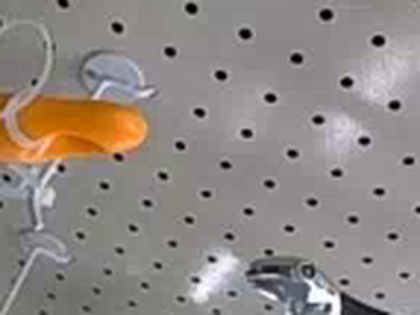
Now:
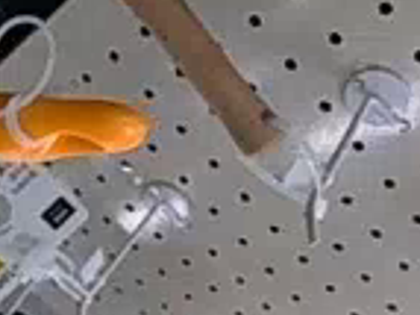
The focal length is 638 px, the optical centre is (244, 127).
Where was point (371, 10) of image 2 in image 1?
[54, 8]
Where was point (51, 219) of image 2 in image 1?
out of view
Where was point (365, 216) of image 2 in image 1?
[186, 182]
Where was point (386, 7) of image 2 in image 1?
[67, 0]
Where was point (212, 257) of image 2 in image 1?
[111, 275]
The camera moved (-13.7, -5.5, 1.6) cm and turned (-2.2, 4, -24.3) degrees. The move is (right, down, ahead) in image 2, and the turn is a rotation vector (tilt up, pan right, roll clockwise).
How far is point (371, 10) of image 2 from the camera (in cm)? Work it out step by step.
In image 1: (54, 8)
Lens distortion: small
With the camera's turn undone = (54, 8) rotated by (2.2, -4, 24.3) degrees = (77, -99)
Shift in x = 77 - 371 = -294 px
Pixels from centre = 77 - 244 = -167 px
Depth = (focal length * move right - pixels from centre * move ahead) / shift = (638 * (-13.7) - (-167) * 1.6) / (-294) = (-8740.6 - (-267.2)) / (-294) = -8473.4 / (-294) = 28.8 cm
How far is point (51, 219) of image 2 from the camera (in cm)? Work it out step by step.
In image 1: out of view, so can't triangulate
Depth ≈ 33.9 cm
